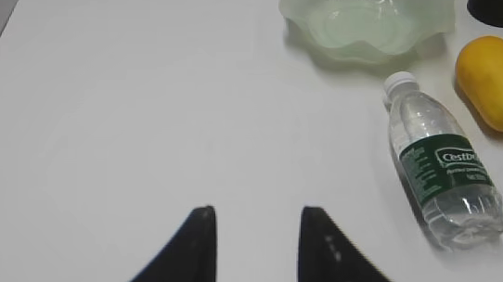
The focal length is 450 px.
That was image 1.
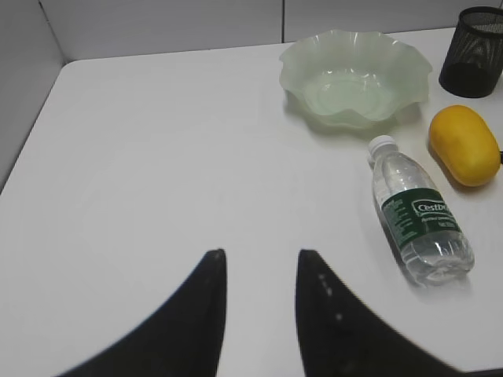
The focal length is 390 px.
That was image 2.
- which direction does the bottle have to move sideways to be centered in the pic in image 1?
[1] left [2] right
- 1
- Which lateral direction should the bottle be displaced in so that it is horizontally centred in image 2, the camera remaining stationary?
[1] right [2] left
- 2
